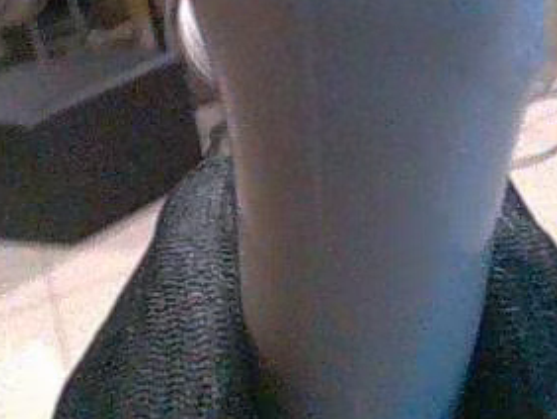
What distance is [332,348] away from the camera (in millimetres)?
60

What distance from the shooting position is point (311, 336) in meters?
0.06

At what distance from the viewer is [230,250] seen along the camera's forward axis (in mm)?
69

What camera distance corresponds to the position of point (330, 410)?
6.3 centimetres

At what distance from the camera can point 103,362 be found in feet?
0.21
